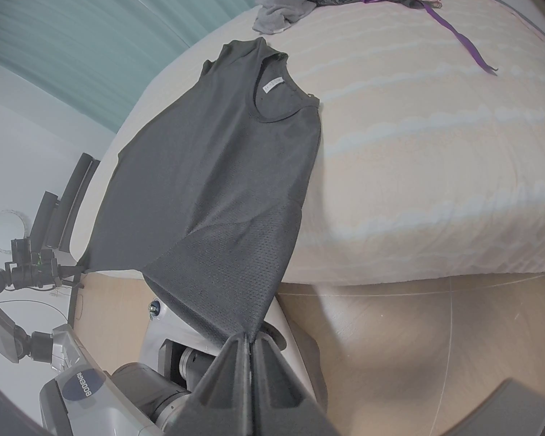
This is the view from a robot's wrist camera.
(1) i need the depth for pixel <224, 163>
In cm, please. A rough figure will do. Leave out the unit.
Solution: 20
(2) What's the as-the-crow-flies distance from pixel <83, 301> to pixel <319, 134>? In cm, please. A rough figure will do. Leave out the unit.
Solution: 256
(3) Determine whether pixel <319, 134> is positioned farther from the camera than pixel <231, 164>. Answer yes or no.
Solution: no
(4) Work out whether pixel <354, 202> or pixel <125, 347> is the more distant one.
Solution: pixel <125, 347>
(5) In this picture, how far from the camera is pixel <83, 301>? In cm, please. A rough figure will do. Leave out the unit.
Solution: 129
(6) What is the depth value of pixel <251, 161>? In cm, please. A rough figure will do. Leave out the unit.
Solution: 19
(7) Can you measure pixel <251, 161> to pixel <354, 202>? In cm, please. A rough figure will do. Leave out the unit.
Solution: 11
